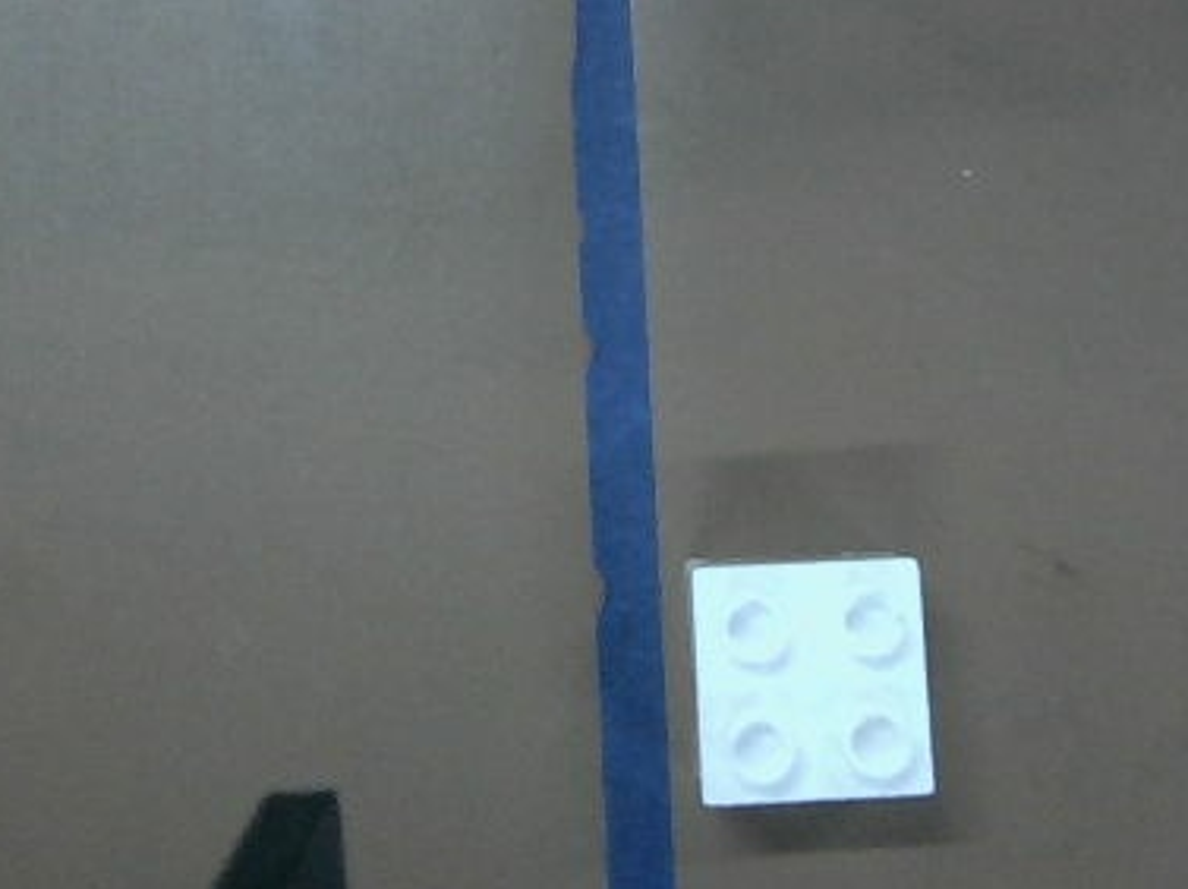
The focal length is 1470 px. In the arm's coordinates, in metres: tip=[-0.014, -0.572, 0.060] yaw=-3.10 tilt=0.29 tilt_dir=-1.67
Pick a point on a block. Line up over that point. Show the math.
Block: at (808, 647)
Going straight down, the gripper lands at: (748, 768)
Gap right in the picture ≈ 0.009 m
Gap up in the picture ≈ 0.017 m
Picture right, in the arm's axes = (cos(yaw), sin(yaw)) = (cos(-3.10), sin(-3.10)) = (-0.999, -0.042)
Picture up, in the arm's axes = (-sin(yaw), cos(yaw)) = (0.042, -0.999)
Move = gap right × picture right + gap up × picture up = 0.009 × (-0.999, -0.042) + 0.017 × (0.042, -0.999) = (-0.008, -0.017) m
Target = tip + move = (-0.014, -0.572) + (-0.008, -0.017) = (-0.022, -0.589) m
Length of the move = √((-0.008)² + (-0.017)²) = 0.019 m
Already lined up (within 0.02 m)? 0.019 < 0.02, so yes
